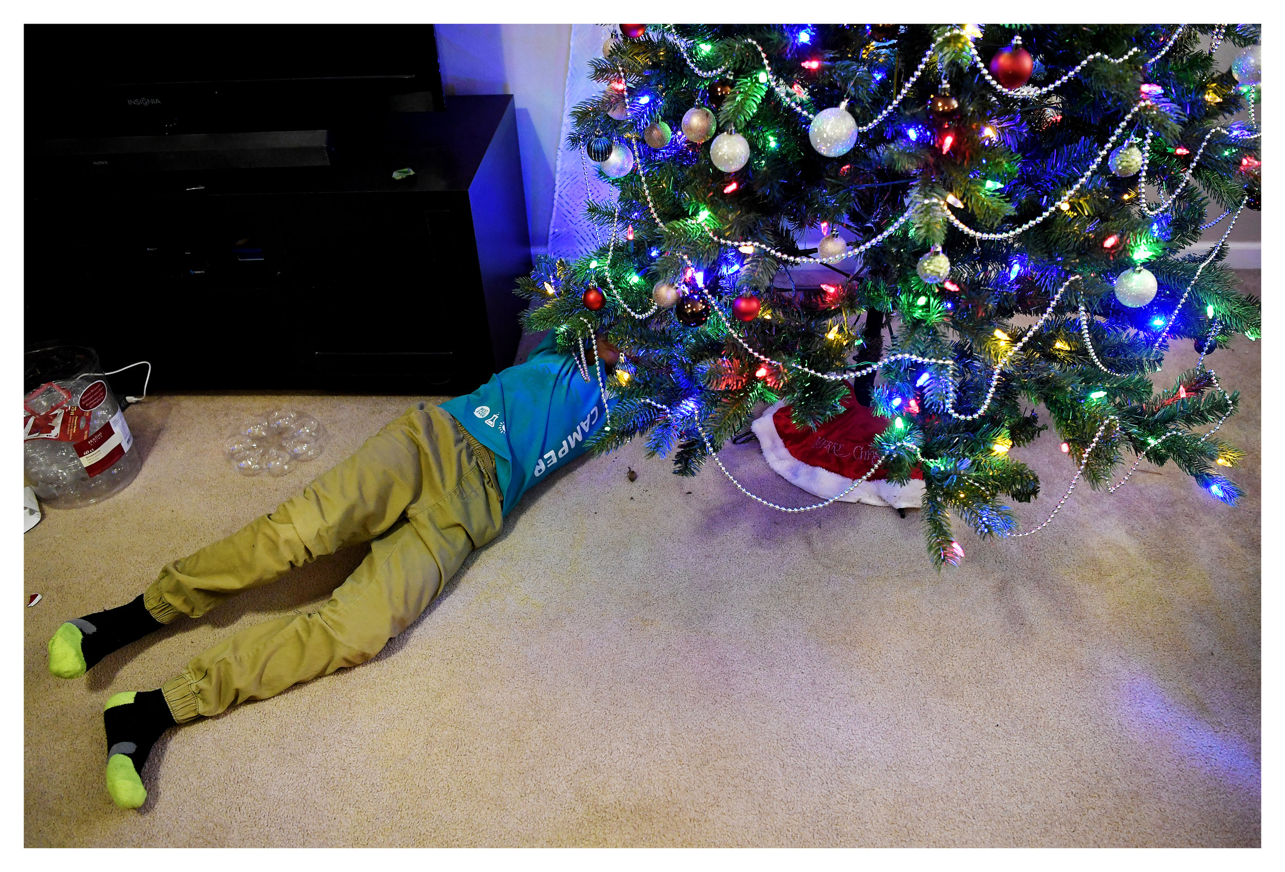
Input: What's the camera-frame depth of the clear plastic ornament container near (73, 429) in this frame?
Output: Estimated at 2.29m.
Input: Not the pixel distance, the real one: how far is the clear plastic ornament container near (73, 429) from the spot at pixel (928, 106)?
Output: Close to 1.81m.
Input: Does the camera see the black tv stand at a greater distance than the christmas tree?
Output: Yes.
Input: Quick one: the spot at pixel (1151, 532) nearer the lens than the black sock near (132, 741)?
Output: No.
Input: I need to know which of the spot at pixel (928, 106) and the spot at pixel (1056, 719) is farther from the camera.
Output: The spot at pixel (1056, 719) is the more distant one.
